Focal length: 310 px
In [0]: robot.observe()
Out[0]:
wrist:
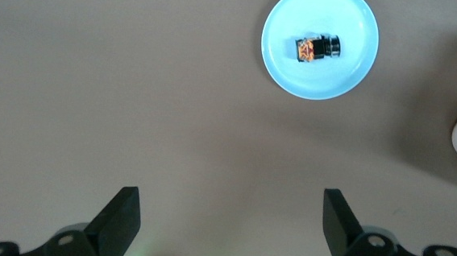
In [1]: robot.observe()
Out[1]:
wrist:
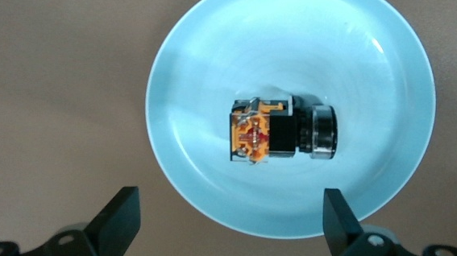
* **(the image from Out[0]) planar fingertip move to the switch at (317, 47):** 4 in right, 4 in up
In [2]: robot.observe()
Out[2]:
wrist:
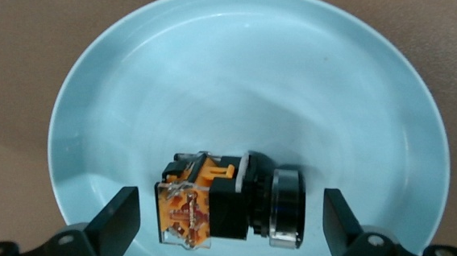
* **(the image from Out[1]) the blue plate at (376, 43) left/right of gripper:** right
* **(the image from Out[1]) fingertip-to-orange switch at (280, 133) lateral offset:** 1 in right
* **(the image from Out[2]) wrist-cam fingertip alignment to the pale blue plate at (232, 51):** 0 in right, 3 in up
